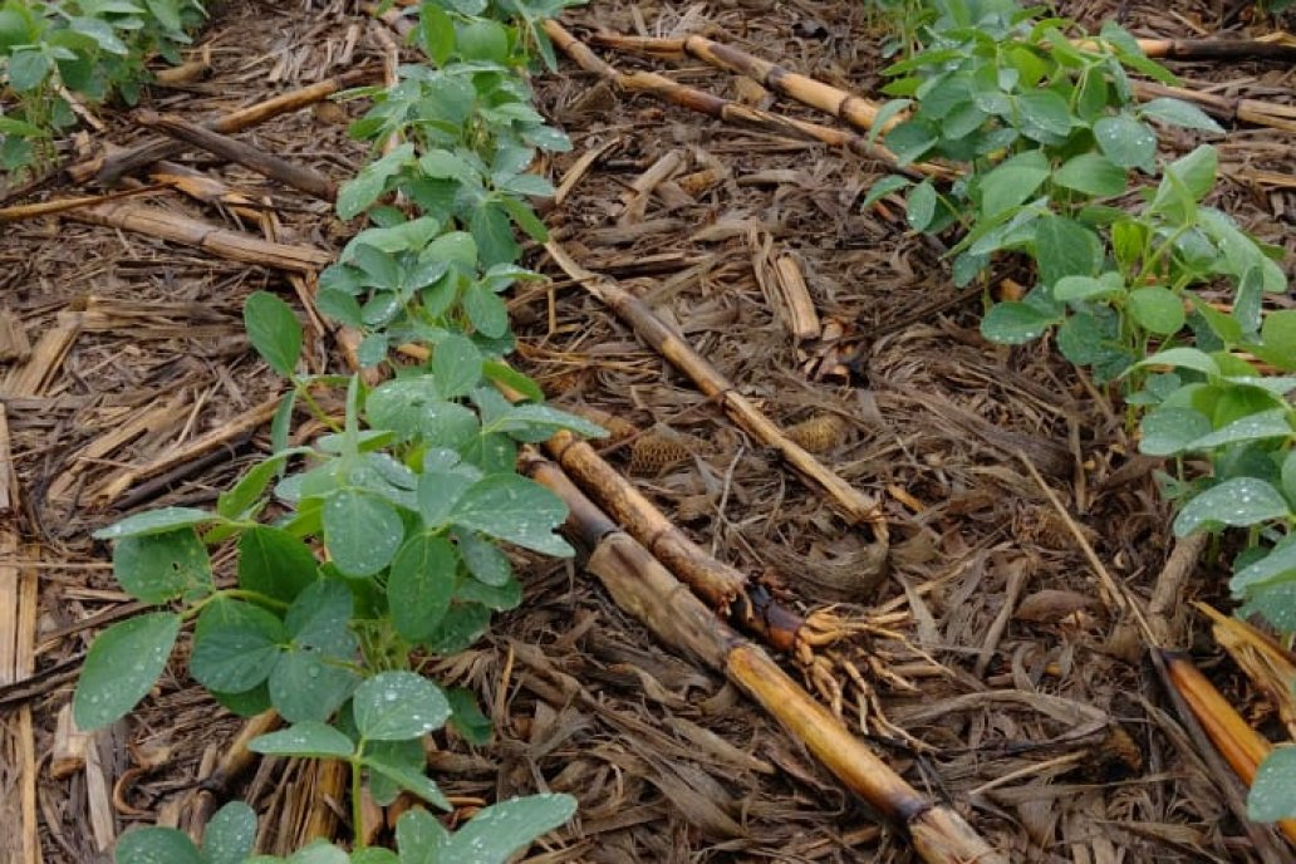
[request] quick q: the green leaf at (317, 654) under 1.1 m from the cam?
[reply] Yes.
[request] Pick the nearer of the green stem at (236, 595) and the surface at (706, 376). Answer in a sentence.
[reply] I'd say the green stem at (236, 595).
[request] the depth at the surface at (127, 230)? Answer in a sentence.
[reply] I'd estimate 1.222 m.
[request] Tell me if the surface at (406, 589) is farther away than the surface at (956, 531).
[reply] No.
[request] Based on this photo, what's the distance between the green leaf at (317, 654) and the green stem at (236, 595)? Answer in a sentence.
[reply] It's about 0.049 m.
